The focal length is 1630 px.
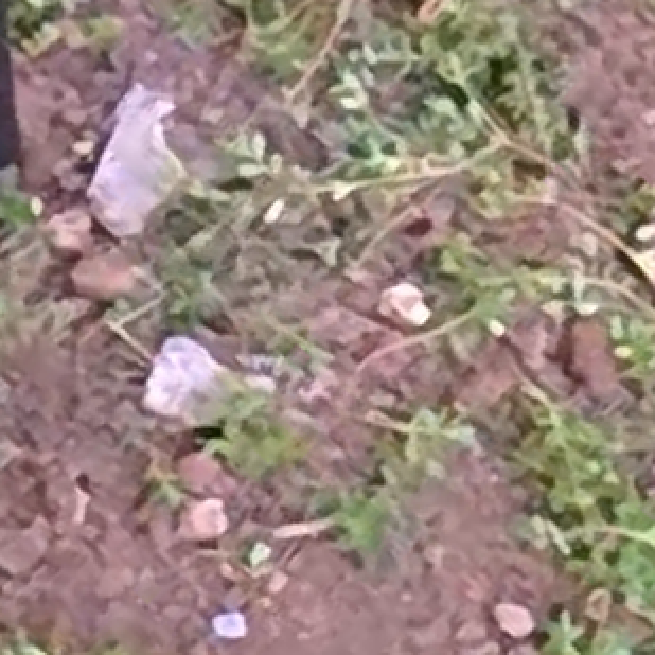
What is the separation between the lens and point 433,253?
79.6cm

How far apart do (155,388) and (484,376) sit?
151 mm

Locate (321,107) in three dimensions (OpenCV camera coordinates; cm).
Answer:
(-0.4, -10.9, 82.5)

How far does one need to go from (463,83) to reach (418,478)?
0.219 metres

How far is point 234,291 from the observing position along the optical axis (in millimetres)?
771

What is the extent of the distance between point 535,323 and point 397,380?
0.235 ft

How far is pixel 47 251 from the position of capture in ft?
2.615

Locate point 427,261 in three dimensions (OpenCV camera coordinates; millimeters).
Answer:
(47, -31, 795)

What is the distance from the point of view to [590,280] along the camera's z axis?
79.2cm

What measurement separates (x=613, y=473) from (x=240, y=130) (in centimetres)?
24.7

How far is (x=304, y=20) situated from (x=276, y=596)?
29.8 centimetres

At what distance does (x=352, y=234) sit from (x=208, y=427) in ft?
0.424

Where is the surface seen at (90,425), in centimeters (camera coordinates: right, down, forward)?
(-10.9, 4.5, 74.6)

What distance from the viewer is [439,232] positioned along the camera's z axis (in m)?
0.802

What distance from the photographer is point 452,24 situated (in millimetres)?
839

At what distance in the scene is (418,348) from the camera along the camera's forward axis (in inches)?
29.95

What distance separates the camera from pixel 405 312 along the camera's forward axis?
30.42 inches

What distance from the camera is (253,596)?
0.707 metres
